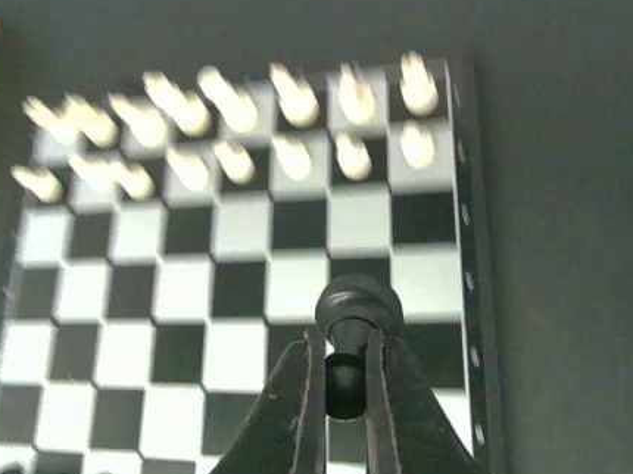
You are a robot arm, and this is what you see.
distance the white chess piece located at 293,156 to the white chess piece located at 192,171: 0.058 m
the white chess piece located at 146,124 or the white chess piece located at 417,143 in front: The white chess piece located at 417,143
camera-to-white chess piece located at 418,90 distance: 0.290 m
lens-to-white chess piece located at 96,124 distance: 0.337 m
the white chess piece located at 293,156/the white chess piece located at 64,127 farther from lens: The white chess piece located at 64,127
